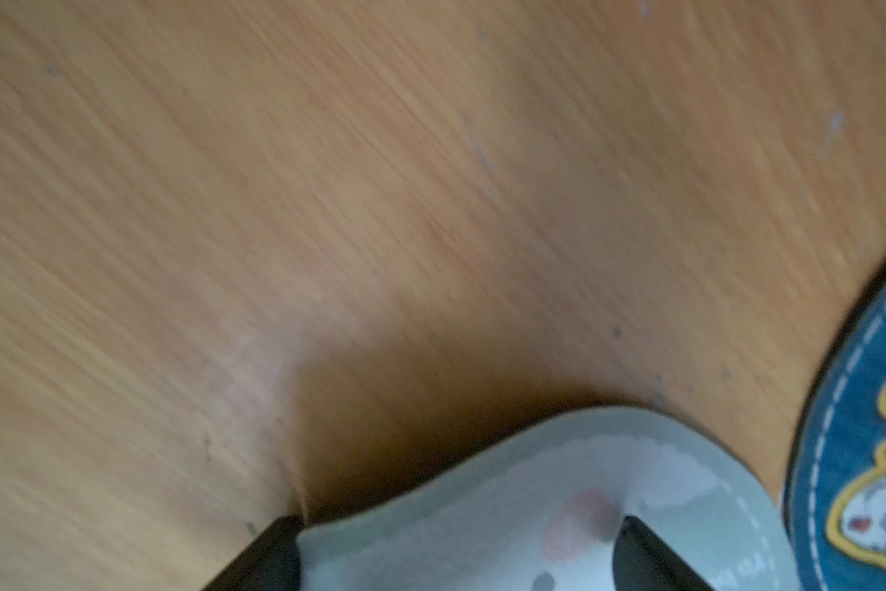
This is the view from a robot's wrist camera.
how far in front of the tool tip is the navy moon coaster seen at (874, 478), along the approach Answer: 0.013 metres
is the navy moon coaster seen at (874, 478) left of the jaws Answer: No
